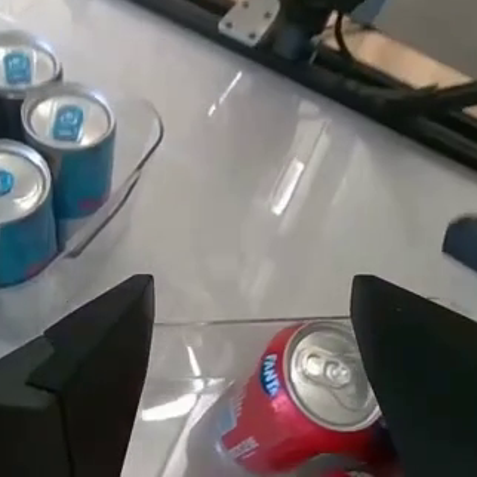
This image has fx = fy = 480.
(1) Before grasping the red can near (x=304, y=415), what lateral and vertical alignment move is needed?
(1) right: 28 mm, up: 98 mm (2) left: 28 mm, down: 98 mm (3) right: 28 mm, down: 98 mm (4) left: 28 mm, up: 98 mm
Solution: 3
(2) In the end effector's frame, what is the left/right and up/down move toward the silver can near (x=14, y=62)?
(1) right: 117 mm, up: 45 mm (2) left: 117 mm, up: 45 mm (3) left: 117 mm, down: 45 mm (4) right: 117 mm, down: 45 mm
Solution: 2
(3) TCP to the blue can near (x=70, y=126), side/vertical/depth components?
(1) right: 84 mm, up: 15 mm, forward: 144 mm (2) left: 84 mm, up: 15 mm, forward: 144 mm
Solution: 2
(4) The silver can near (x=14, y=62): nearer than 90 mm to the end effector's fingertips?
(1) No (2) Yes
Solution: 1
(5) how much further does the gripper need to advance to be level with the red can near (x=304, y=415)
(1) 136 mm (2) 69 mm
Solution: 2
